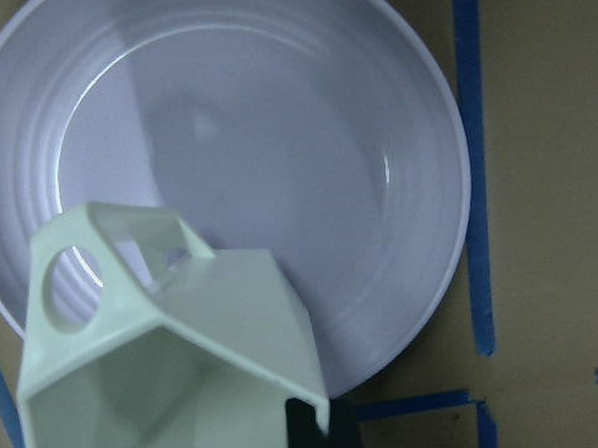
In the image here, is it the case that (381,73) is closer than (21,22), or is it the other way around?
(21,22)

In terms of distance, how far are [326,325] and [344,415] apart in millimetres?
117

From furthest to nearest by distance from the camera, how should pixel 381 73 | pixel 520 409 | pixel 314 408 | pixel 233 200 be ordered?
pixel 520 409
pixel 233 200
pixel 381 73
pixel 314 408

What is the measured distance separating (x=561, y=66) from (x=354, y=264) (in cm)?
11.8

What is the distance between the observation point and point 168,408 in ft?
0.69

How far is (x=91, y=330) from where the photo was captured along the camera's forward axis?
0.15 meters

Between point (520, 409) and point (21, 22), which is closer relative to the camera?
point (21, 22)

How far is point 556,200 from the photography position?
0.834 ft

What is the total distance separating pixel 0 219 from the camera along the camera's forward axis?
228 mm

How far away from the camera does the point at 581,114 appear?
0.788 ft

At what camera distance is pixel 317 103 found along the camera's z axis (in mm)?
230

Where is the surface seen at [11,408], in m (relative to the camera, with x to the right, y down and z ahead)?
(-0.144, 0.093, 0.282)

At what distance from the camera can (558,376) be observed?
29.0 cm

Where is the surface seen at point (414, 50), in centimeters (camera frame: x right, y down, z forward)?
(4.2, -6.3, 20.7)

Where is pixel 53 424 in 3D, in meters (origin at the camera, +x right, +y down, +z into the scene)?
(-0.070, 0.057, 0.160)

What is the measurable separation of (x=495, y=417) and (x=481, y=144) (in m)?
0.15

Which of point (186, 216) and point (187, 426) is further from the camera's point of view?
point (186, 216)

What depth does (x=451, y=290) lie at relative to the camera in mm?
268

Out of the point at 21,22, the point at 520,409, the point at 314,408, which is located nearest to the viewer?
the point at 314,408

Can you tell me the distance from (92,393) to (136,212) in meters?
0.06

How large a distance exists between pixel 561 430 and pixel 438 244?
0.14 metres

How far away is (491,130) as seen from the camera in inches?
9.49

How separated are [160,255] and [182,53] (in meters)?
0.08
